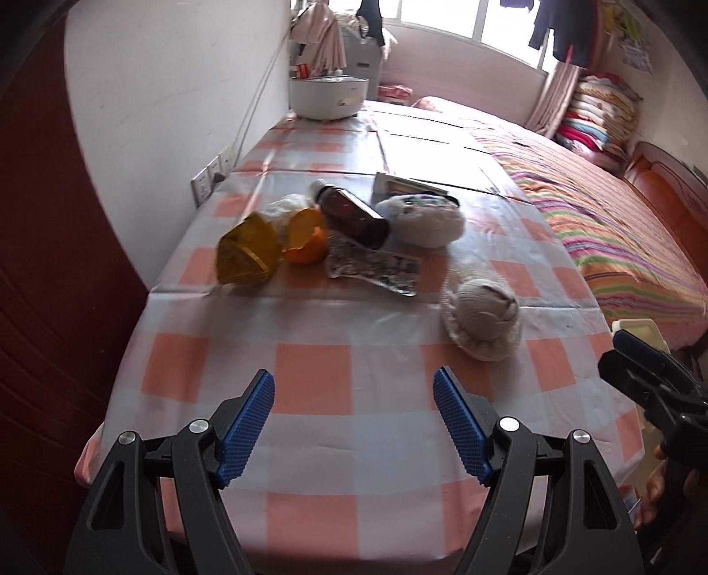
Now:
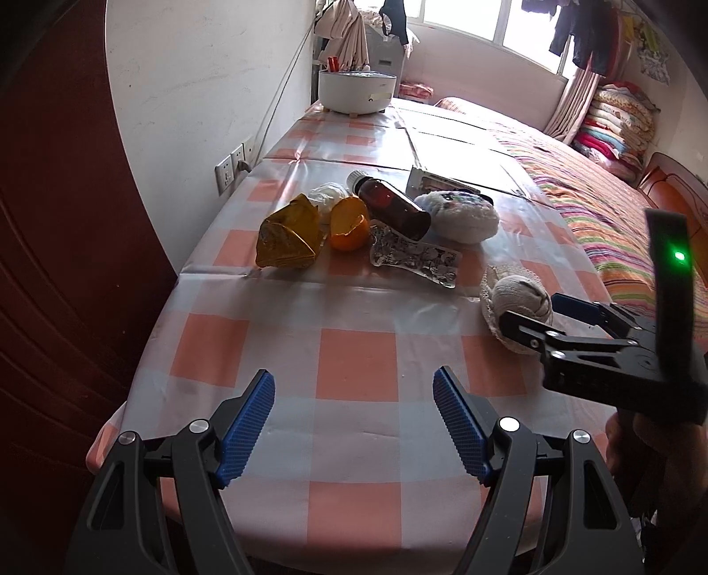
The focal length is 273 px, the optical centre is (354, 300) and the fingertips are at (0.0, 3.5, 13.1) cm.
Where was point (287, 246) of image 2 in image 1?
[242, 263]
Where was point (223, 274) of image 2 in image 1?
[188, 293]
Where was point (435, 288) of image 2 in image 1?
[394, 296]
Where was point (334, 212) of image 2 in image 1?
[292, 225]
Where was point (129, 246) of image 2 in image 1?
[101, 268]
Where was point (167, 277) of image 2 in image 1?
[142, 296]
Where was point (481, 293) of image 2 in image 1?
[441, 299]
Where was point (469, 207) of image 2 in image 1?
[430, 210]
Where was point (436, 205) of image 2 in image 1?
[395, 211]
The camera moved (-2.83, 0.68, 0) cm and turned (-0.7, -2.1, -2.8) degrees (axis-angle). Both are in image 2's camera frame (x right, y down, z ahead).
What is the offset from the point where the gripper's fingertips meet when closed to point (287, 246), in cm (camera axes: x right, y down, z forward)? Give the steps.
In image 1: (242, 263)
Lens distortion: too large to triangulate
Depth: about 21.1 cm
Right of the camera: about -5.4 cm
Down from the camera: about -4.4 cm
Offset = (right, down, depth) - fingertips = (-5.4, -4.4, 21.1) - (0.0, 3.5, 13.1) = (-5.4, -7.9, 8.0) cm
Would closing now pinch that exact spot? no
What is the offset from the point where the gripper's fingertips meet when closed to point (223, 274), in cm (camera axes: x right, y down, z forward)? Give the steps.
In image 1: (188, 293)
Lens distortion: too large to triangulate
Depth: about 22.6 cm
Right of the camera: about -11.8 cm
Down from the camera: about -2.4 cm
Offset = (right, down, depth) - fingertips = (-11.8, -2.4, 22.6) - (0.0, 3.5, 13.1) = (-11.8, -5.9, 9.5) cm
Would closing now pinch that exact spot? no
